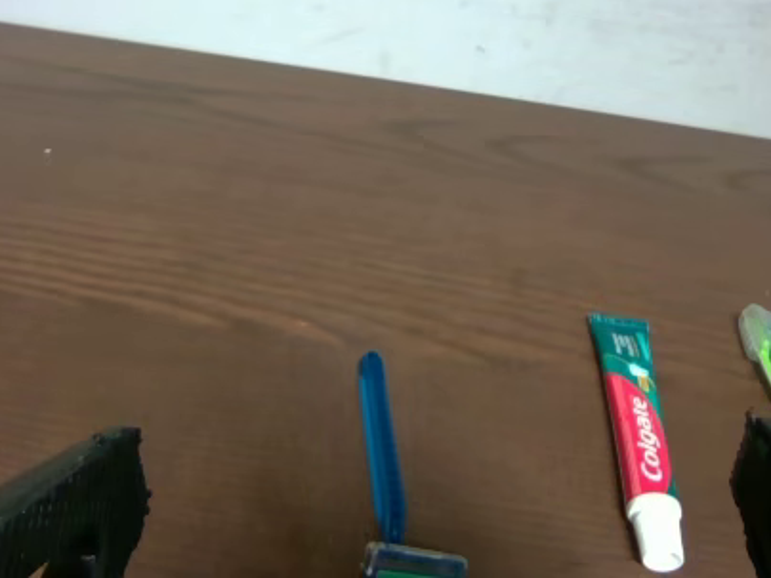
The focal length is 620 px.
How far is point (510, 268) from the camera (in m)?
0.391
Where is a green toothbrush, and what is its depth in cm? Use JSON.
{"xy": [764, 332], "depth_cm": 35.3}
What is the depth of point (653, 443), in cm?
27.9
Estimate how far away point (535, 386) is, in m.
0.317
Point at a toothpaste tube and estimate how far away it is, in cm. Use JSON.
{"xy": [621, 332], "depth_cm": 34.0}
